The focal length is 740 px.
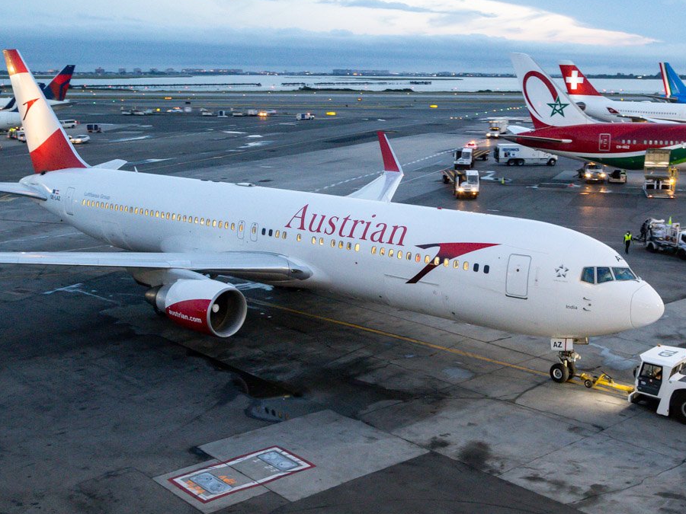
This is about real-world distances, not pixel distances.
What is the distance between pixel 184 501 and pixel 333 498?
2.92 metres

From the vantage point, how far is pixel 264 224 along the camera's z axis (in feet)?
85.4

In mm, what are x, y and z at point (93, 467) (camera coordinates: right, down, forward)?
(-5343, 4506, 16322)

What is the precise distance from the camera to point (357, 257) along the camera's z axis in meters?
23.1

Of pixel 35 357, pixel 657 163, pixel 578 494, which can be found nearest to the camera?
pixel 578 494

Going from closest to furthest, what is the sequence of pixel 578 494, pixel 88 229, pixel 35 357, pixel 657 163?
pixel 578 494 < pixel 35 357 < pixel 88 229 < pixel 657 163

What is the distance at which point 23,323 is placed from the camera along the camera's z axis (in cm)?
2639

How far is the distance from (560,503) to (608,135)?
47.8 metres

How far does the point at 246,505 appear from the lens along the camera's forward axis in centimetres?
1465

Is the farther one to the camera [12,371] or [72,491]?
[12,371]

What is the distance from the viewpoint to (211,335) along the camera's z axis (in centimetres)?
2237

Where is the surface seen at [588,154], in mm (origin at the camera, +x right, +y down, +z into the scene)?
(19498, -8121, 58296)

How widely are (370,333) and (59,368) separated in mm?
9681

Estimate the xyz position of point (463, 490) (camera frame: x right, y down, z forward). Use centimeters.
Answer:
(245, 473, 1511)

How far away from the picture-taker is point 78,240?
128 feet

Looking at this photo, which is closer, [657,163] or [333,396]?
[333,396]

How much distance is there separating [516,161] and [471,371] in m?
53.2

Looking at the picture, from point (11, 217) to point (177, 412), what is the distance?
3168cm

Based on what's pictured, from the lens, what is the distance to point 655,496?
584 inches

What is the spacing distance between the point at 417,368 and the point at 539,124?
149 ft

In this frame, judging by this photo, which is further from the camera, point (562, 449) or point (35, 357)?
point (35, 357)

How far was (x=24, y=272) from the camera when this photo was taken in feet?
111

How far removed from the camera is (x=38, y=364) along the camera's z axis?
2258 cm
